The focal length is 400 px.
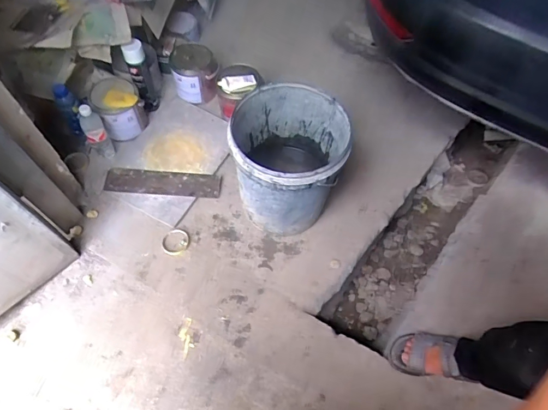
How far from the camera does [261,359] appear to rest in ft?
3.58

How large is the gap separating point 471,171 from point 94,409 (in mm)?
1580

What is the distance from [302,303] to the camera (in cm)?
116.9

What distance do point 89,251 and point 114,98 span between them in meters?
0.48

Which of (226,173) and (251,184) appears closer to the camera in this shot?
(251,184)

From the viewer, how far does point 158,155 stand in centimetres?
136.1

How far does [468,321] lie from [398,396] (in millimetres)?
326

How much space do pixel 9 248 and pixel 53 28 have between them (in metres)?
0.66

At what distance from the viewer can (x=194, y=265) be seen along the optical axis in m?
1.22

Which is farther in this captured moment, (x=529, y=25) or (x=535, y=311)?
(x=535, y=311)

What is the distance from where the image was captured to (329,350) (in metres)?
1.10

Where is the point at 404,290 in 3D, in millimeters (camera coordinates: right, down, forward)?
(448, 293, 1388)

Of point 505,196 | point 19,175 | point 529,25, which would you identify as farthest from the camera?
point 505,196

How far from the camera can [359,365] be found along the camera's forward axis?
107.8 centimetres

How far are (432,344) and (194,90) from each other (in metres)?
1.12

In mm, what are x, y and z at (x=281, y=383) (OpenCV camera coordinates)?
(19, 470, 1065)

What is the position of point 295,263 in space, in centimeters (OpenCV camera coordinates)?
(6.4, 17.6, 122.8)

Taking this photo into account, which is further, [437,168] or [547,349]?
[437,168]

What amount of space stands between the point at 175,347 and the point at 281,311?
0.31 meters

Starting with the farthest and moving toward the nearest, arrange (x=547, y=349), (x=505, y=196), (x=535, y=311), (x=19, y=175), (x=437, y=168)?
(x=437, y=168) > (x=505, y=196) > (x=535, y=311) > (x=19, y=175) > (x=547, y=349)

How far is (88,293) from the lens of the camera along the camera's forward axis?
46.79 inches

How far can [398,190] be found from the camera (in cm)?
145.8

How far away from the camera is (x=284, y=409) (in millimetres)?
1037
